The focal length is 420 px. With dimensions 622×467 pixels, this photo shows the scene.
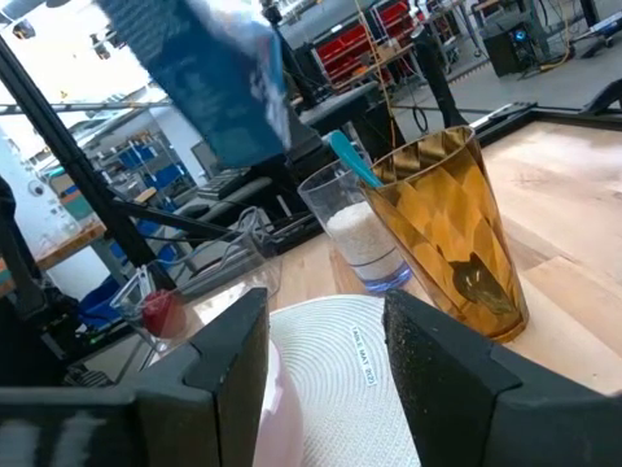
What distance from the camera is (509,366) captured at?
0.068m

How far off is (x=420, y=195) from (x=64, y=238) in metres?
2.961

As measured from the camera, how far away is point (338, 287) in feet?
1.845

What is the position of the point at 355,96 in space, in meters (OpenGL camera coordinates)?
(0.145, 0.449, -1.394)

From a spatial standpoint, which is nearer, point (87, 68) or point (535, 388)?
point (535, 388)

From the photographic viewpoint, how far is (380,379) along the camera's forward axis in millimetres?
361

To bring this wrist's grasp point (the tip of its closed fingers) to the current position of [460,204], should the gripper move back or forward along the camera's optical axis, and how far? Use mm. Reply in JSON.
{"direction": "forward", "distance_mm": 178}

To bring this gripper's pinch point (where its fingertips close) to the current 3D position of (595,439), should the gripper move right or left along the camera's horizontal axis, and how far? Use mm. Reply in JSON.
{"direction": "right", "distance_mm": 24}

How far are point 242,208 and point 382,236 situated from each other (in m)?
0.955

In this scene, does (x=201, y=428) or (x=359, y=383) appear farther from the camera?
(x=359, y=383)

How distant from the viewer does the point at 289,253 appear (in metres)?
0.787

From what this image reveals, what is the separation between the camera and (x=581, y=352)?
291 mm

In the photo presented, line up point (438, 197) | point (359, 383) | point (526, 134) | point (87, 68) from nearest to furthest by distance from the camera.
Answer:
point (438, 197) → point (359, 383) → point (526, 134) → point (87, 68)

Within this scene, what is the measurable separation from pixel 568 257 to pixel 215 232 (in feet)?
1.929

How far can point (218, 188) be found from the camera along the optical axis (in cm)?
149.6

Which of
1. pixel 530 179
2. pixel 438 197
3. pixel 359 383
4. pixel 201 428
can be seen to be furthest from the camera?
pixel 530 179

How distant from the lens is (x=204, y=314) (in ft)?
2.304

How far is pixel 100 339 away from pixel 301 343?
630mm

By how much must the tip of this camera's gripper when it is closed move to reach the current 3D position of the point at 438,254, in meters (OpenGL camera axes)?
(0.086, 0.004, -0.197)

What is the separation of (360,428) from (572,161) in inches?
17.00

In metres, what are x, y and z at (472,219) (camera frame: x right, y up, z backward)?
(0.110, 0.009, -0.293)

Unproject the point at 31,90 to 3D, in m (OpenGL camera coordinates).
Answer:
(-0.480, 0.246, -0.695)

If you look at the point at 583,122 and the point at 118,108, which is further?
the point at 118,108

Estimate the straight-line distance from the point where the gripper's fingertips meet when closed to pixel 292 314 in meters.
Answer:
0.449

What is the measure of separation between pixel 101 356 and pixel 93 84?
4.706 meters

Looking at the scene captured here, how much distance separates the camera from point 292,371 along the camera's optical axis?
1.430 ft

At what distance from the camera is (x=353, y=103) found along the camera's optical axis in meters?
1.390
